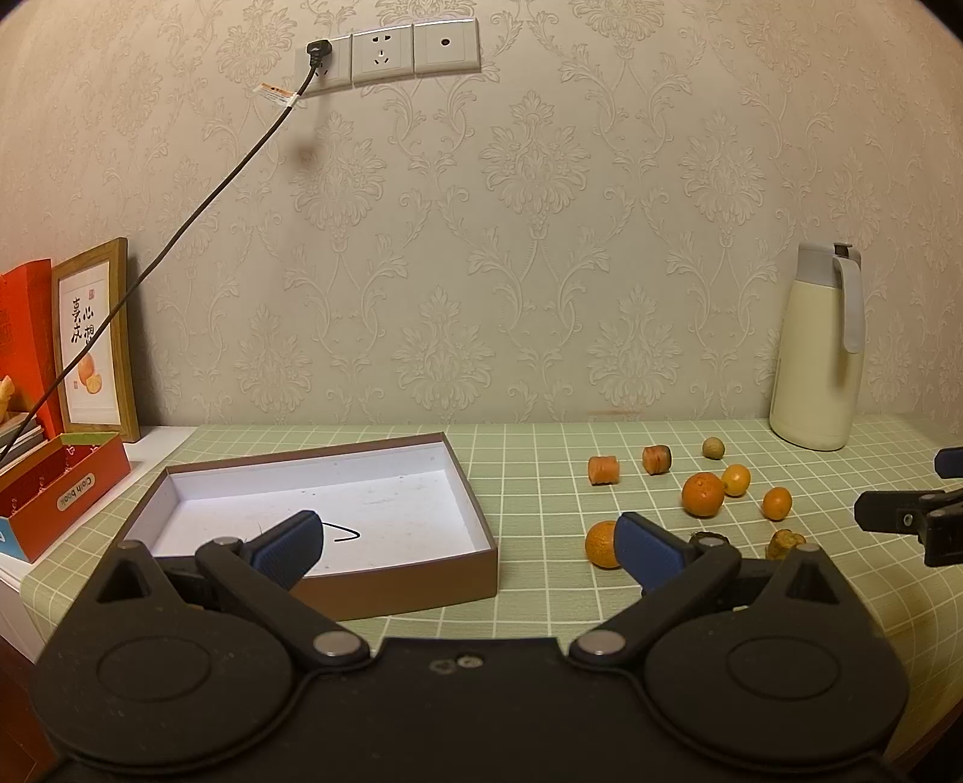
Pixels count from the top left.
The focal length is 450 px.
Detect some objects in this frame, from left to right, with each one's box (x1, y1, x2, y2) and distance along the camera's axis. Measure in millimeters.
shallow cardboard box: [115, 433, 498, 620], 383 mm
white wall socket: [294, 36, 352, 97], 470 mm
white wall socket: [351, 25, 414, 84], 460 mm
white wall socket: [413, 19, 480, 74], 453 mm
small brown round fruit: [584, 520, 619, 569], 329 mm
small brown round fruit: [642, 445, 672, 475], 455 mm
small brown round fruit: [702, 437, 725, 460], 481 mm
cream thermos jug: [770, 242, 865, 451], 449 mm

